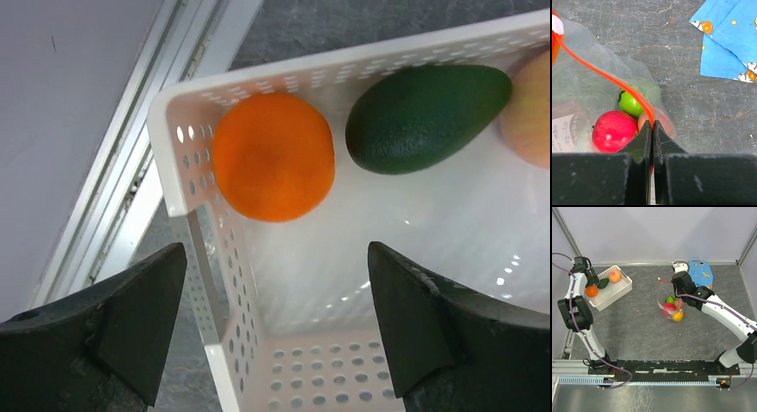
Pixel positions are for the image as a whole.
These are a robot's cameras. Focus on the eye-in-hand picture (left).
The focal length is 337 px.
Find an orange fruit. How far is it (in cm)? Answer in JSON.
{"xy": [272, 156], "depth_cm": 18.5}
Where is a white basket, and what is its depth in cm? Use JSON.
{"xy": [193, 249], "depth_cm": 17.8}
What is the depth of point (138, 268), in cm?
11.0
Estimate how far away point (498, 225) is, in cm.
24.8
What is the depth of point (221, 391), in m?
0.20
